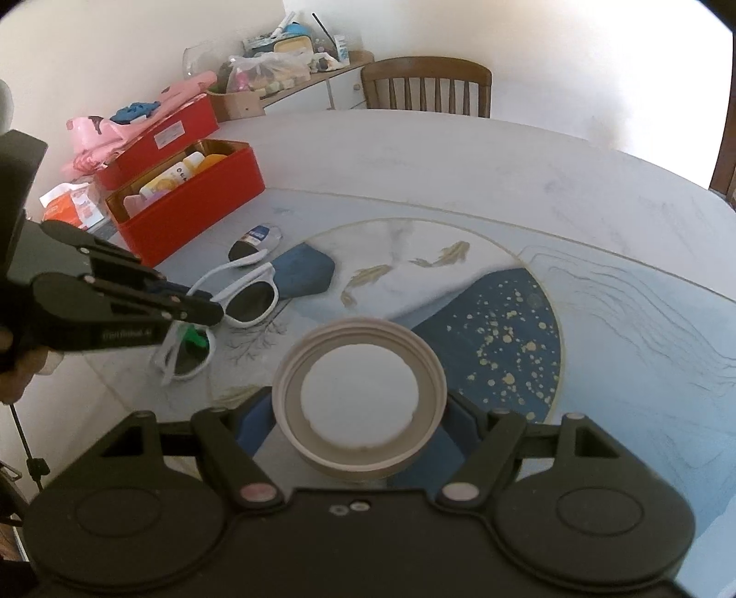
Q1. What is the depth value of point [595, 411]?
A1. About 15.8 centimeters from the camera.

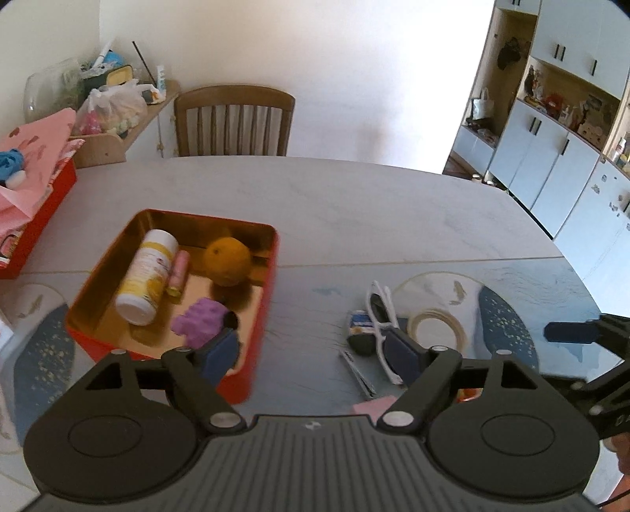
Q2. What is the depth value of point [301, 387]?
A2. About 26.1 centimeters from the camera.

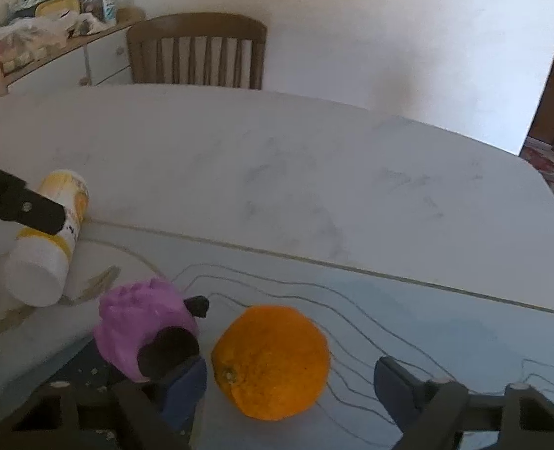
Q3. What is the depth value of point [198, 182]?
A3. About 31.7 centimeters from the camera.

